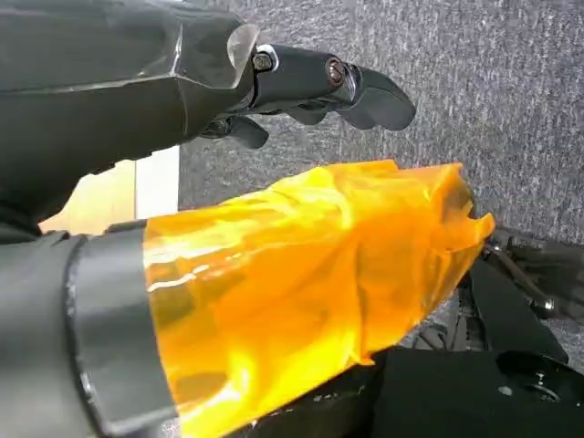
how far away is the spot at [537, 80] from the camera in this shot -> Approximately 44.0 cm
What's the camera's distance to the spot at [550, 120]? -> Approximately 43.5 cm
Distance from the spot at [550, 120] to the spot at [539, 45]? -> Approximately 8.6 cm
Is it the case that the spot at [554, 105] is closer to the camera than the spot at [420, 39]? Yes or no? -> Yes
